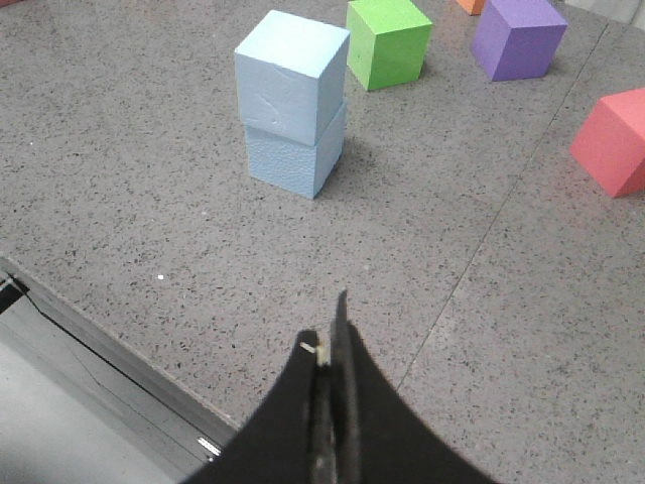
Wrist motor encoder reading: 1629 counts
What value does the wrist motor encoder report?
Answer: 1629 counts
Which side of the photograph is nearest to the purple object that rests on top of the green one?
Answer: The purple object does not rest on top of the green one; it sits separately on the speckled surface to its right.
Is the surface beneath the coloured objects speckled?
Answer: Yes, the grey surface is covered in small dark speckles.
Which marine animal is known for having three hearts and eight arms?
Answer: The octopus
Estimate the real-world distance between the spot at pixel column 541, row 186 and the green cube at column 390, row 41. Measure in cm. Leave out the unit.
Answer: 18.8
Compute the depth of the spot at pixel column 541, row 186 in camera coordinates. Measure in cm. Leave out the unit.
Answer: 43.1
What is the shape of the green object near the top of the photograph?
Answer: A cube
Estimate how far from the lens the spot at pixel column 276, row 95 is. Measure in cm. Leave out the unit.
Answer: 33.7
hey which is further back, the spot at pixel column 242, row 391 or the green cube at column 390, row 41
Answer: green cube at column 390, row 41
